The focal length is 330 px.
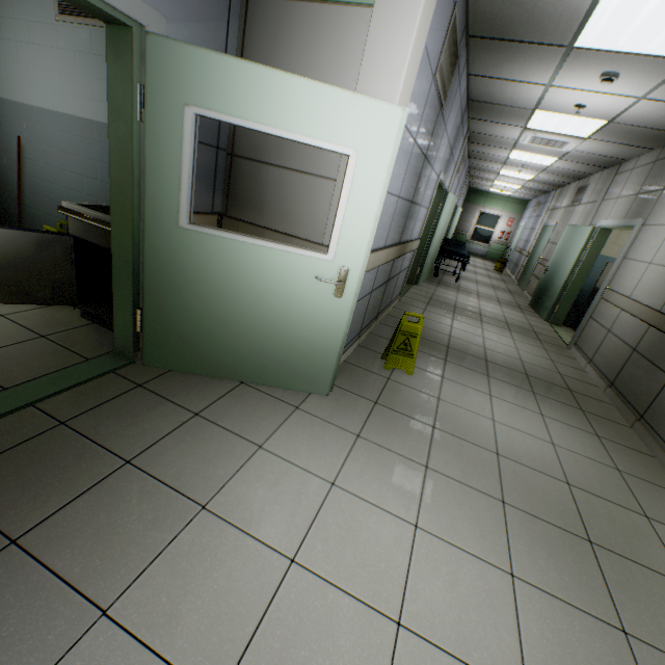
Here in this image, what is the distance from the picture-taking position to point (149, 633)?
3.82ft

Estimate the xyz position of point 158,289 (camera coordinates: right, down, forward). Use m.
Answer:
(-1.19, -0.30, 2.28)

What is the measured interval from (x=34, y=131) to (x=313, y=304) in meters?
3.47

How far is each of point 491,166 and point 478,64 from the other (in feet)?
23.6

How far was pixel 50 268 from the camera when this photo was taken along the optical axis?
108 inches

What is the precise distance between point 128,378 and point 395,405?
2.07 m

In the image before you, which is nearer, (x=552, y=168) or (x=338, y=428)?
(x=338, y=428)

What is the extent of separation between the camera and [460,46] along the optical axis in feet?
11.3

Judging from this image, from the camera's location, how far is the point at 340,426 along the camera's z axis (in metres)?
2.43

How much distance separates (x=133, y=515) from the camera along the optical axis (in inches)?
59.6

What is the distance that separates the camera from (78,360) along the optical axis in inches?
95.8

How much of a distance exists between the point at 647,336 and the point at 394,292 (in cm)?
309

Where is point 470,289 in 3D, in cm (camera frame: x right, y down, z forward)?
(367, -115, 886)

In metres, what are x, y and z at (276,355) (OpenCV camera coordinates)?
(-0.42, 0.18, 2.53)

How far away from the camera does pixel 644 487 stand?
8.55 ft

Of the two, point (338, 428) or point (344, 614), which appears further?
point (338, 428)

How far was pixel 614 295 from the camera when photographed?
481cm

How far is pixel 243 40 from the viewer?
7.79ft

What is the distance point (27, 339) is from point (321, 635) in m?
2.81

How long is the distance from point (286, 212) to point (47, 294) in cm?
214

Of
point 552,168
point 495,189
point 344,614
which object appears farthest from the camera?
point 495,189

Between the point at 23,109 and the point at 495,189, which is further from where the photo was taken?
the point at 495,189

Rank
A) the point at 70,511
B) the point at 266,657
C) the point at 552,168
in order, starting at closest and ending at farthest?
the point at 266,657 → the point at 70,511 → the point at 552,168
